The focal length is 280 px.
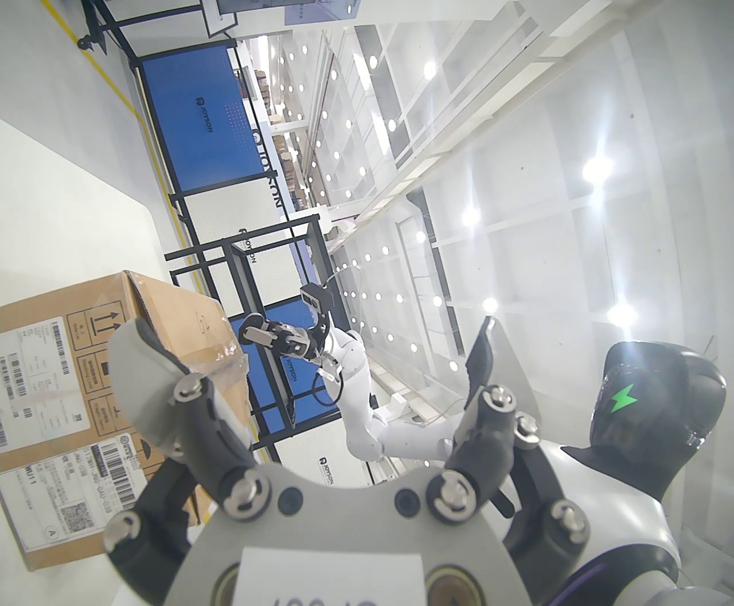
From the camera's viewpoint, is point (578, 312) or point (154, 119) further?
point (578, 312)

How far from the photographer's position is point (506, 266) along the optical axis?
4.600m

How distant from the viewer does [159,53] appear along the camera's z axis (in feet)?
8.502

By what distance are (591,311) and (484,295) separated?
1.612 meters

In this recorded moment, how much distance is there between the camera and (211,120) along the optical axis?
107.46 inches

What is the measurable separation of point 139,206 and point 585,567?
106.8 cm

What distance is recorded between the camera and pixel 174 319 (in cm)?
28.8

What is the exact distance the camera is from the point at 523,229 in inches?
166.42

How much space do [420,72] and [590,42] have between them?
228.3 centimetres

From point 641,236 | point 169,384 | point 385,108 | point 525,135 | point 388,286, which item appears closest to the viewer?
point 169,384

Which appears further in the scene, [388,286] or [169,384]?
[388,286]

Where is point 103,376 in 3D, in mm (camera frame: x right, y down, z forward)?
(-213, 59, 225)

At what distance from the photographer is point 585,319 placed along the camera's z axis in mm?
3836

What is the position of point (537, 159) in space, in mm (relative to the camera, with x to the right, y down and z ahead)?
(2712, -2167, 3844)

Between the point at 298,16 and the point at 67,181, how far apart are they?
11.204 feet

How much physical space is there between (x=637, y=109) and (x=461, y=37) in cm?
243.0

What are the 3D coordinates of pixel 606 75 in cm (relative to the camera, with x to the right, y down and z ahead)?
(309.9, -281.8, 294.5)

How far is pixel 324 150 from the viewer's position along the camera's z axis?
6.350 m

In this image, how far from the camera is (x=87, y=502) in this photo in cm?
20.9

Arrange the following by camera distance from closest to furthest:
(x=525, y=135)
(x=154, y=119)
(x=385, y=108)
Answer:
(x=154, y=119) < (x=525, y=135) < (x=385, y=108)

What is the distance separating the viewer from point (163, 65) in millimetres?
2566

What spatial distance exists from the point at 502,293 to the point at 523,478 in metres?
5.369
